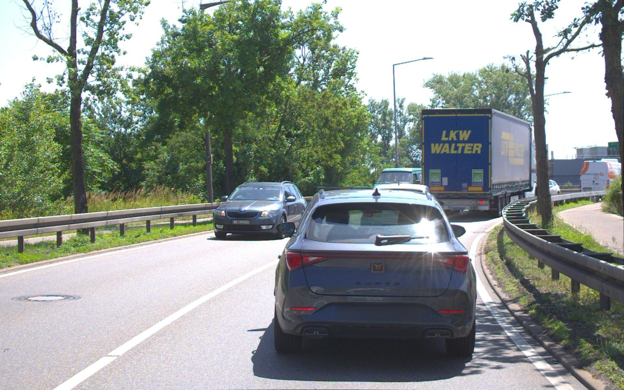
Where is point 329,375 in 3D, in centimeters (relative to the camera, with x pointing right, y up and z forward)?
(15, -144, 875)

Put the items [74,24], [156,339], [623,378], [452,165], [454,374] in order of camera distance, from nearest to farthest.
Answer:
1. [623,378]
2. [454,374]
3. [156,339]
4. [74,24]
5. [452,165]

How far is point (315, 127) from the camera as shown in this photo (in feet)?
175

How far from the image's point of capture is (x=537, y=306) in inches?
501

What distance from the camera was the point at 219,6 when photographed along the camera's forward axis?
38182 mm

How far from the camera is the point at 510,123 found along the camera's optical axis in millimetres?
42118

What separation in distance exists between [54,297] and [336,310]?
21.6ft

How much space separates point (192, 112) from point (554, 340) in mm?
29395

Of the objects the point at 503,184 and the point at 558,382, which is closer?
the point at 558,382

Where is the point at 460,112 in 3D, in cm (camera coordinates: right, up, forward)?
(545, 281, 4019)

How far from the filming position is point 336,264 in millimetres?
8677

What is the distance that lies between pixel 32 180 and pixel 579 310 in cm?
2449

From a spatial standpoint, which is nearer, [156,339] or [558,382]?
[558,382]

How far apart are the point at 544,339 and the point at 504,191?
3036 centimetres

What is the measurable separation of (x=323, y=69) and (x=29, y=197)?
93.6ft

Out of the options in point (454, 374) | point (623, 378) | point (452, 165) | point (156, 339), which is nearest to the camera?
point (623, 378)

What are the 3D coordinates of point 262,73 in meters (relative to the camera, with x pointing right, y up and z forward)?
(-1.60, 3.93, 37.52)

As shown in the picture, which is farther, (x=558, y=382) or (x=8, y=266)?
(x=8, y=266)

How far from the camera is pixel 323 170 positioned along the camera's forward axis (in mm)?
62891

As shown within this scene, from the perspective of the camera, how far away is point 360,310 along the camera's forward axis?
857cm

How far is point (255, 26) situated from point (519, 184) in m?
13.7

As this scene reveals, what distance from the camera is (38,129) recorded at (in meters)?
35.9

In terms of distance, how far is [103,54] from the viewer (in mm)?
25524
